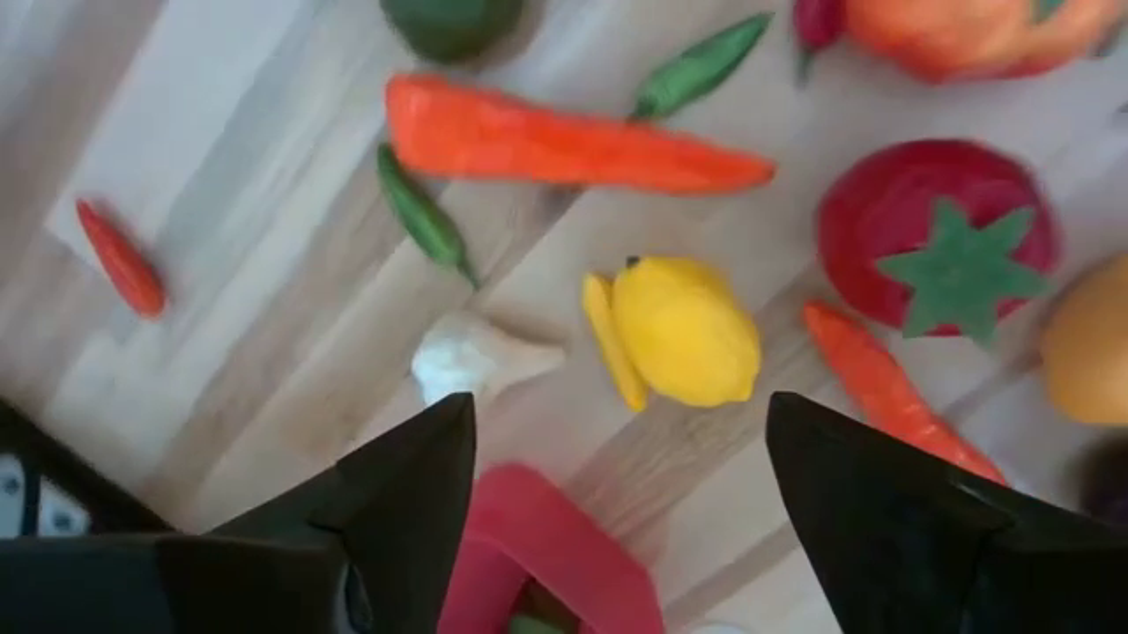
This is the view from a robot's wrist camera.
### Camera distance of the yellow lemon (millimetres)?
210

### Camera distance of the red tomato (millimetres)?
170

### Camera distance of the white garlic (millimetres)?
233

### Camera distance of the carrot (millimetres)?
209

### is the yellow lemon thinner than 40 millimeters across
(yes/no)
No.

